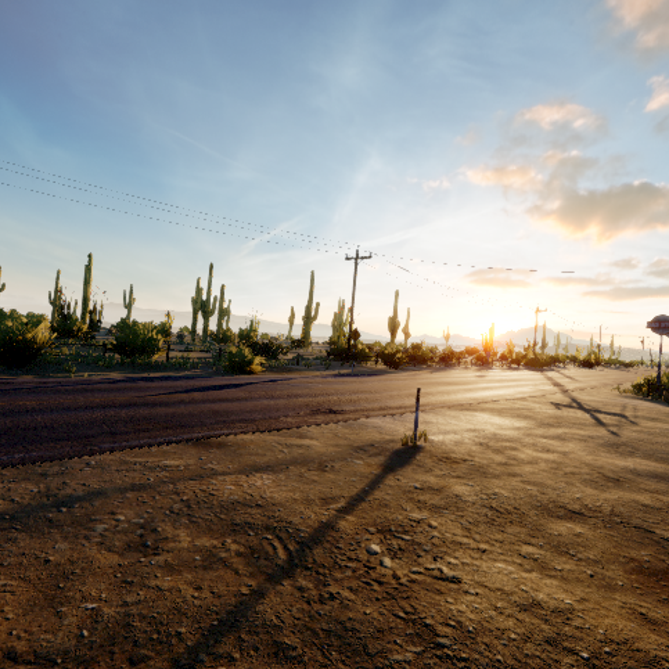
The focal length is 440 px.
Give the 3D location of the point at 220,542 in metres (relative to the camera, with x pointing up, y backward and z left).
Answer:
(-1.99, -4.24, 1.07)

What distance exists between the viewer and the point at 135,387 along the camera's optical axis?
12879 mm

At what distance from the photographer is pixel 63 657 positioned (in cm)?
273

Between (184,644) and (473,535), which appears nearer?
(184,644)

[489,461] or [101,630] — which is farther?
[489,461]

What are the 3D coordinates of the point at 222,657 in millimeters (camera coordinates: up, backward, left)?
(-2027, -2790, 696)

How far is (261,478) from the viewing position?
19.6 feet

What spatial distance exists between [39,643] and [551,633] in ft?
11.6

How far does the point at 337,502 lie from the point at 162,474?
7.58ft

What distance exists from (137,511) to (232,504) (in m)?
0.96

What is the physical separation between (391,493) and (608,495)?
11.6 feet

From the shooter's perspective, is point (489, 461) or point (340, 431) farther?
point (340, 431)

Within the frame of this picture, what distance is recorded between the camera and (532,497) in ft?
20.5

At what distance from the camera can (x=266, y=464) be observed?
6.64 meters

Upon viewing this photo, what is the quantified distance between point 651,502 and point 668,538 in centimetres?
144

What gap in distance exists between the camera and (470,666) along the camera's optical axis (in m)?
2.87

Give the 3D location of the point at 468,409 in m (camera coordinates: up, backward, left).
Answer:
(-2.48, -14.23, -4.38)

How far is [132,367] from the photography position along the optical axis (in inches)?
715

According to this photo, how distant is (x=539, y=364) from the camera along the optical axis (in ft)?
169

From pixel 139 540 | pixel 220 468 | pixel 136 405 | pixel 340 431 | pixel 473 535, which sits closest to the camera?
pixel 139 540

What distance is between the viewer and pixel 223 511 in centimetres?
486

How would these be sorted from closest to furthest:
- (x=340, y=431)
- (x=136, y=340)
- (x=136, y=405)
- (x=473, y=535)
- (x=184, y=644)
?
1. (x=184, y=644)
2. (x=473, y=535)
3. (x=340, y=431)
4. (x=136, y=405)
5. (x=136, y=340)

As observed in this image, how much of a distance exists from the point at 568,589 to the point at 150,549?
3799mm
